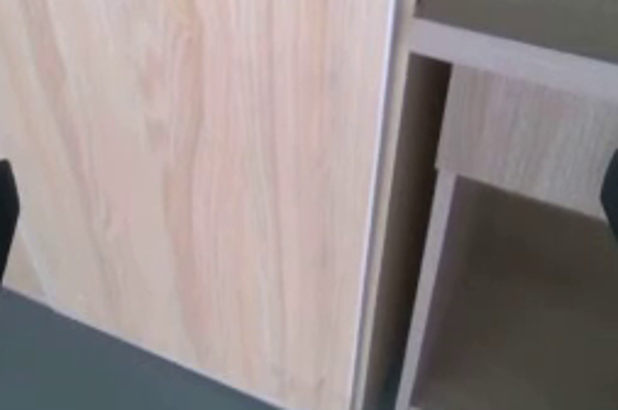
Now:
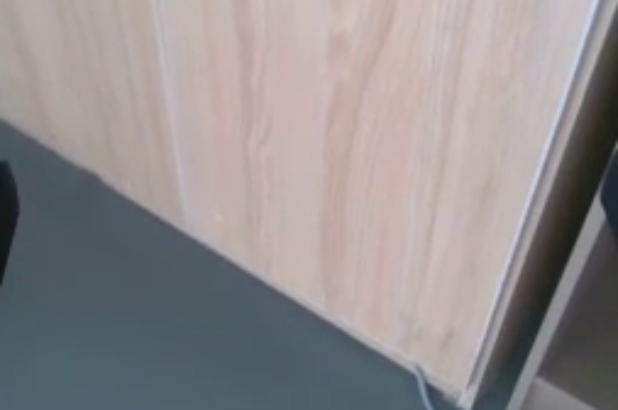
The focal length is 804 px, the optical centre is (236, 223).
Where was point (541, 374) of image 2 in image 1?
[413, 404]
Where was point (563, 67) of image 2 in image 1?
[367, 140]
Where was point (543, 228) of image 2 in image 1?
[384, 278]
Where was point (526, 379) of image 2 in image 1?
out of view
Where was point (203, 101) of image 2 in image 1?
[41, 190]
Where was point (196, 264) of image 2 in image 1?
[68, 340]
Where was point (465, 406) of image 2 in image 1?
out of view
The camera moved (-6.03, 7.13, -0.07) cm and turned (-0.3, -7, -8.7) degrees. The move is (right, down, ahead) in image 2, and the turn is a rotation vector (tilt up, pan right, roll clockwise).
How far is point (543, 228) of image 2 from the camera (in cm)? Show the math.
Match in image 1: (384, 278)
Lens distortion: small
Corrected for the turn = (384, 278) rotated by (0.3, 7, 8.7) degrees = (478, 305)
Shift in y = 305 - 228 = 77 px
Pixels from centre = 305 - 223 = 82 px
Depth = (focal length * move down - pixels from centre * move ahead) / shift = (804 * 7.13 - 82 * (-0.07)) / 77 = (5732.52 - (-5.74)) / 77 = 5738.26 / 77 = 74.5 cm
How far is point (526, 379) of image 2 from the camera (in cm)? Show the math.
Match in image 1: out of view, so can't triangulate
Estimated depth: about 91.2 cm
